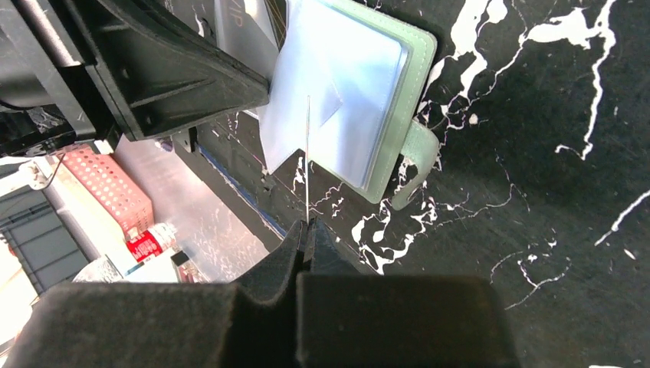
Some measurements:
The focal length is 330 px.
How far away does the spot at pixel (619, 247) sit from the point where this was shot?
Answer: 0.130 meters.
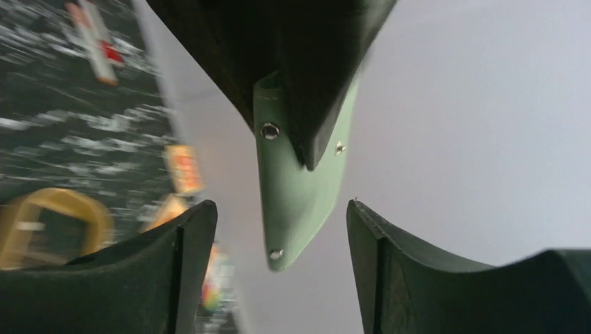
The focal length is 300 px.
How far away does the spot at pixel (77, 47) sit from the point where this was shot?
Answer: 0.475 meters.
